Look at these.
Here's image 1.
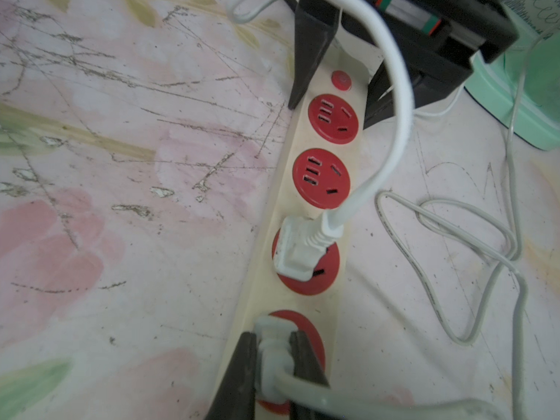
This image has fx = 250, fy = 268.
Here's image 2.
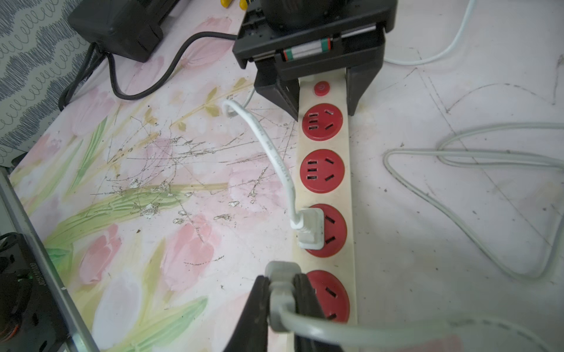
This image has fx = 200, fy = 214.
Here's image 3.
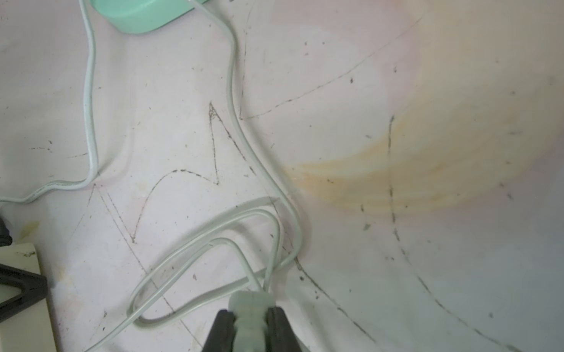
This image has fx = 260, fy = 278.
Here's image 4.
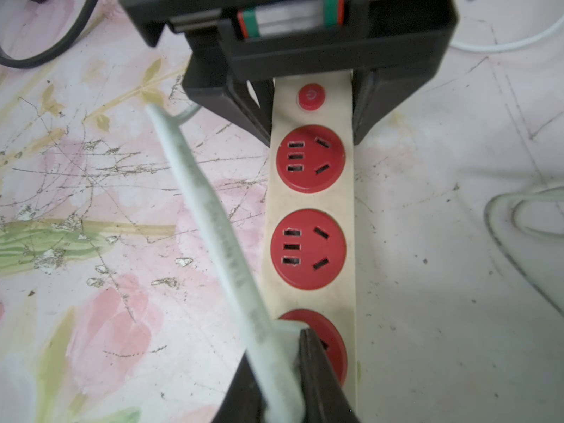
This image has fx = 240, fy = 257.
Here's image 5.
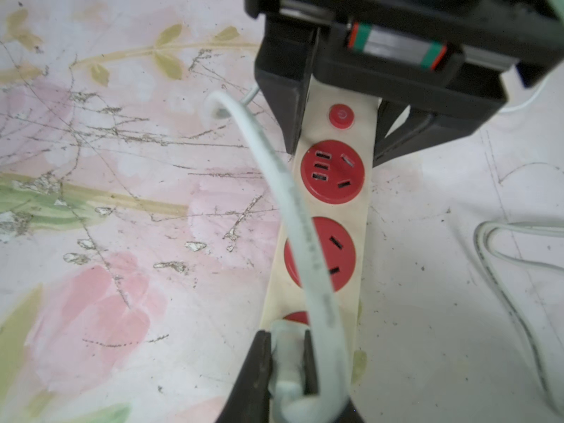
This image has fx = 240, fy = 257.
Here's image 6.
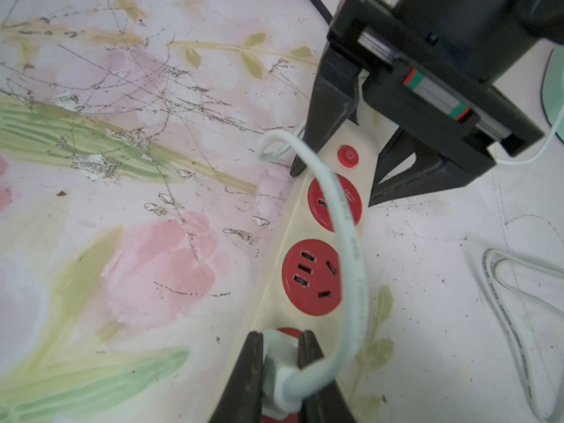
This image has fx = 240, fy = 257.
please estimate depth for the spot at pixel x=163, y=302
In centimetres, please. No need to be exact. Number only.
15
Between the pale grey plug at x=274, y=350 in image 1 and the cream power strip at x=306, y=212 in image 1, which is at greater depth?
cream power strip
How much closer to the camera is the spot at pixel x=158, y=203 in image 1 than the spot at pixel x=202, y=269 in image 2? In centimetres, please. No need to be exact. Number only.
6
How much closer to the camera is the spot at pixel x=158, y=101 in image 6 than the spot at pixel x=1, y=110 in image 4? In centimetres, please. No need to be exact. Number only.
5
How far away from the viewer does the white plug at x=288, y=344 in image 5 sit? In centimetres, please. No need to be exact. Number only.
8
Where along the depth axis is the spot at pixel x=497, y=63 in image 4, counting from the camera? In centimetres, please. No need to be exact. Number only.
15
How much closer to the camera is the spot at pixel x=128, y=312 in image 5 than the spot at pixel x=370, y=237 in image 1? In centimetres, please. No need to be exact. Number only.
5
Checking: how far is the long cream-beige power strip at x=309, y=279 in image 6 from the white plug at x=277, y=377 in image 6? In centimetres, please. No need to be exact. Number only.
5
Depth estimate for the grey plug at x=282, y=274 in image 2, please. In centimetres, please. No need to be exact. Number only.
9
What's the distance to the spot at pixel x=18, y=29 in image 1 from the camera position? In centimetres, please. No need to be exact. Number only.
14
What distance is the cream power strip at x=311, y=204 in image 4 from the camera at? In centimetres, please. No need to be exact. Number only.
12
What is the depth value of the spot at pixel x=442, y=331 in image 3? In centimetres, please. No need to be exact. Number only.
12
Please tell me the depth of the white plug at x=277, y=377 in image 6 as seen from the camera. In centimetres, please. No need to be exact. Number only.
7
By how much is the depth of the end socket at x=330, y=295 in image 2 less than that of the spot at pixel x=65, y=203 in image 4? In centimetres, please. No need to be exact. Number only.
6
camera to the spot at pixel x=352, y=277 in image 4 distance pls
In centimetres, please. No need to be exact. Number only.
11
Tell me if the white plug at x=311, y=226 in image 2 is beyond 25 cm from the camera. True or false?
False
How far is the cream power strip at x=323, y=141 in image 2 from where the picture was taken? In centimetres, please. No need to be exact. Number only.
18
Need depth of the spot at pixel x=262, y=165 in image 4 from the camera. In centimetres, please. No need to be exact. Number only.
17
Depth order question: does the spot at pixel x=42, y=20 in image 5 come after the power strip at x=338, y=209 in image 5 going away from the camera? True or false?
True
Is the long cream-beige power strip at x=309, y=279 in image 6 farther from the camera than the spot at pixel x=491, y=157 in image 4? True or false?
False
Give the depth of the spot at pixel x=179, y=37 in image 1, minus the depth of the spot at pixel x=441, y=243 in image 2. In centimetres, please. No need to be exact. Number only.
3
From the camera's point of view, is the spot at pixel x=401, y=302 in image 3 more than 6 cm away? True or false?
True
